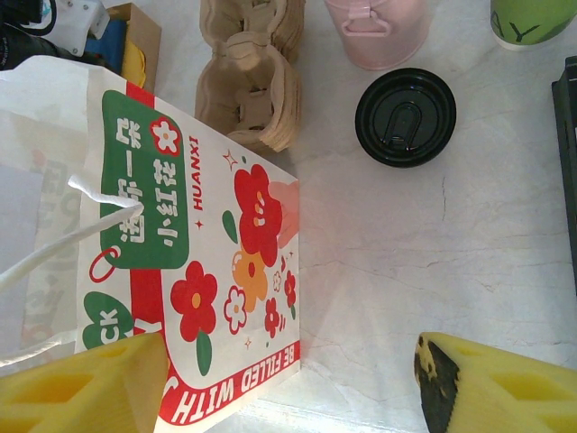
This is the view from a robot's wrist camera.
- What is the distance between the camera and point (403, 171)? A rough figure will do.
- 36 cm
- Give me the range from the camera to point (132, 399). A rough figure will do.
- 8 cm
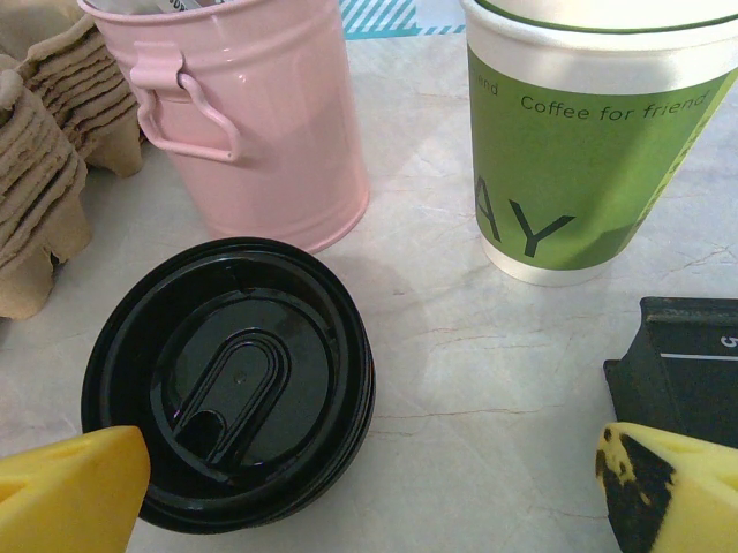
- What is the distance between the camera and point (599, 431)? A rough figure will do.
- 16 cm
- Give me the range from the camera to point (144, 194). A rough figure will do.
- 27 cm
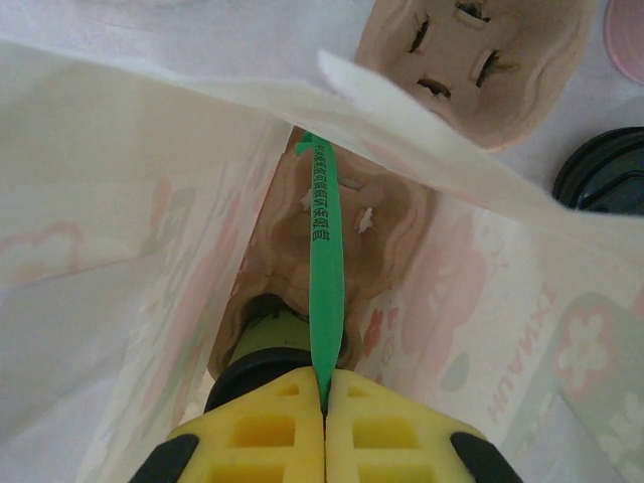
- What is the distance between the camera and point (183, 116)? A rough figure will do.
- 8 cm
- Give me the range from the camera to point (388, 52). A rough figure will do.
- 22 cm
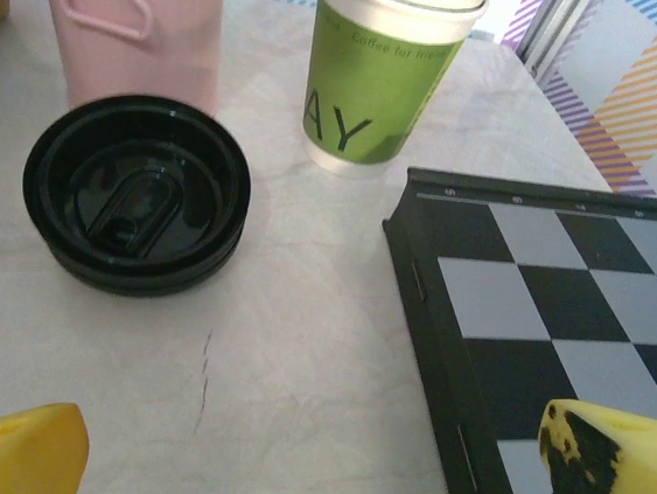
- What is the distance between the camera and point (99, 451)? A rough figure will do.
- 16 cm
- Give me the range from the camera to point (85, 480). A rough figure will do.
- 15 cm
